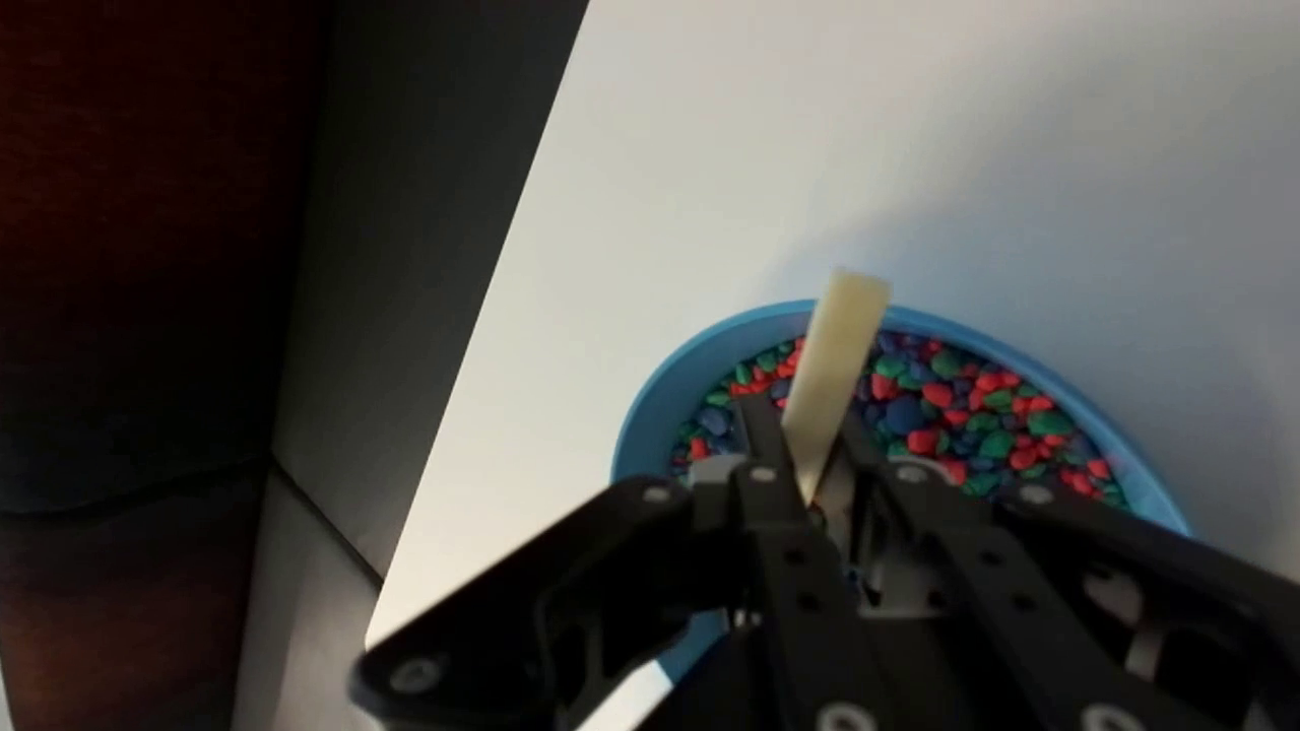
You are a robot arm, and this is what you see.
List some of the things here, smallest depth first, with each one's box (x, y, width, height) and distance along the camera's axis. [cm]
colorful pebble: [667, 331, 461, 179], 21.2 cm
blue bowl: [612, 300, 578, 382], 24.0 cm

